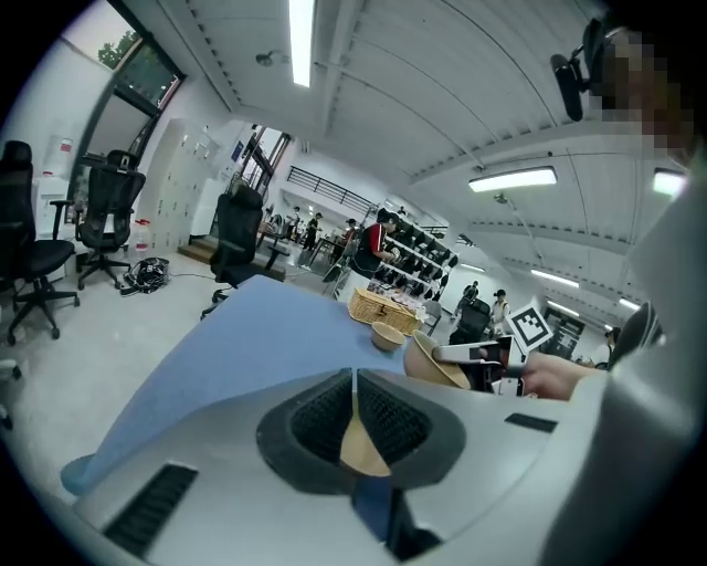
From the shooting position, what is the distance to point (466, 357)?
0.735 ft

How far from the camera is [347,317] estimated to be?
61.0 centimetres

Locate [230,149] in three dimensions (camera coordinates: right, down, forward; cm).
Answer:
(-270.1, -302.0, 257.7)

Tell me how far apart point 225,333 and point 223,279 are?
1148 millimetres

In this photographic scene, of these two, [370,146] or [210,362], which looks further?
[370,146]

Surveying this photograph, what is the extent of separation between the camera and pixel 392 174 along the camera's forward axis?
3.076 metres

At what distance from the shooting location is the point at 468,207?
291.3 cm

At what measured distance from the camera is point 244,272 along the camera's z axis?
51.37 inches

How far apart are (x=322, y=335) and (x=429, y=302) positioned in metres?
3.008

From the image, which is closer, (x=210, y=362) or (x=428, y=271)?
(x=210, y=362)

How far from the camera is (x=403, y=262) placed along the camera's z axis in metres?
2.972

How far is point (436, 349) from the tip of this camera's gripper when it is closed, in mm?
209

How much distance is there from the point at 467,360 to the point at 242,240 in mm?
1750

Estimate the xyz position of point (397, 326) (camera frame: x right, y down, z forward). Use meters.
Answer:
(0.183, 0.167, 0.655)

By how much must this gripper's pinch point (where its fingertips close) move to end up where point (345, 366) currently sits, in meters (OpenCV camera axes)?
(-0.023, 0.127, 0.241)

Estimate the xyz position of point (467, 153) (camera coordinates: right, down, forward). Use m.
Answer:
(1.450, -1.665, 1.507)

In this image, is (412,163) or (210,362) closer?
(210,362)

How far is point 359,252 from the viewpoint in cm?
192.8

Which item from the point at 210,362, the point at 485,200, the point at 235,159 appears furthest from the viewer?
the point at 235,159

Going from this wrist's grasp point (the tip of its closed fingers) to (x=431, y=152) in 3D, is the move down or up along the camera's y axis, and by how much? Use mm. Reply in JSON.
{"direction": "up", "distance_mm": 2138}

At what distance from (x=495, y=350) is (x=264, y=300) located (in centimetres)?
56.2

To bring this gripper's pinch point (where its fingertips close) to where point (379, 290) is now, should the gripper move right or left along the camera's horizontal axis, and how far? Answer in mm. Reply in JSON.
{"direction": "right", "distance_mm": 394}

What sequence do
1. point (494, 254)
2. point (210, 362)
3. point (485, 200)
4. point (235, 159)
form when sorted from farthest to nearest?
point (494, 254) > point (235, 159) > point (485, 200) > point (210, 362)

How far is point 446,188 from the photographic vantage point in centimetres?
271.7

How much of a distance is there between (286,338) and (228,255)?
107.4 centimetres

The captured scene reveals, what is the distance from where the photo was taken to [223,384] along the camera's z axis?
186 mm

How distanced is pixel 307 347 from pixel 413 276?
119.26 inches
